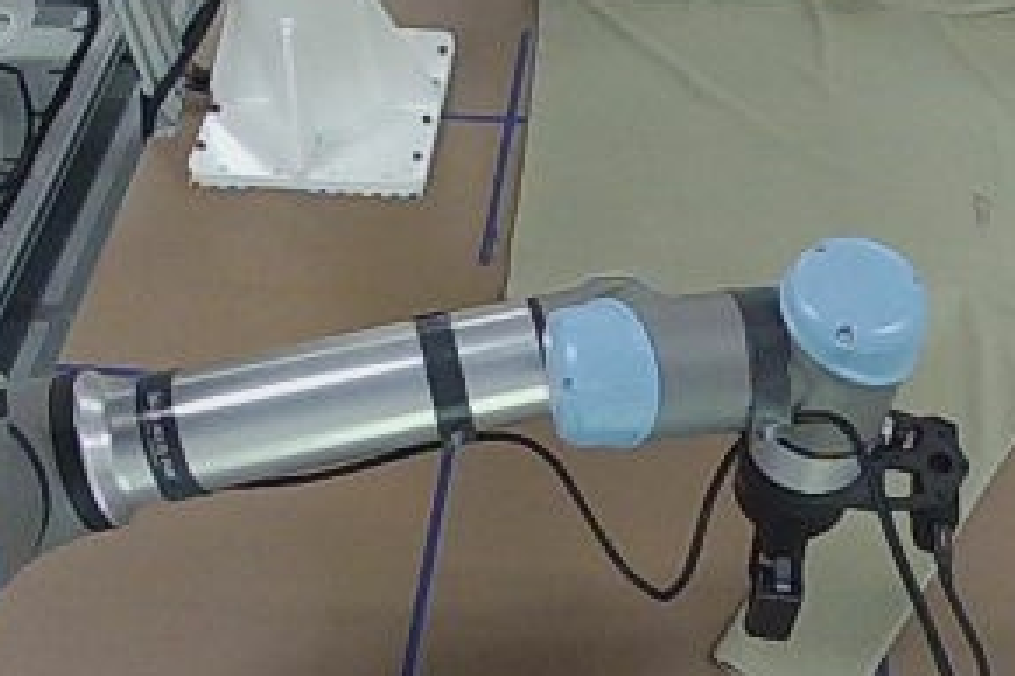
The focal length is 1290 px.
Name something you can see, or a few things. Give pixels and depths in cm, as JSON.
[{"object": "olive green long-sleeve shirt", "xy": [922, 99], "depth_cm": 150.0}]
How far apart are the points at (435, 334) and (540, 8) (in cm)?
94.4
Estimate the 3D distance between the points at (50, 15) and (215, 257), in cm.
172.5
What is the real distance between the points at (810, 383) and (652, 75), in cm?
94.6
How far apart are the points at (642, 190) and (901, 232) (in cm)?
28.2
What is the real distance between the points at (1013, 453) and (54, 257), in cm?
195.2
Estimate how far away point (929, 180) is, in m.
1.415
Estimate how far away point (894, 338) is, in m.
0.642
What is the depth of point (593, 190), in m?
1.406
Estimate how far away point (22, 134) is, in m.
2.458
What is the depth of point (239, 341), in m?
1.295
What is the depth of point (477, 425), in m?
0.778
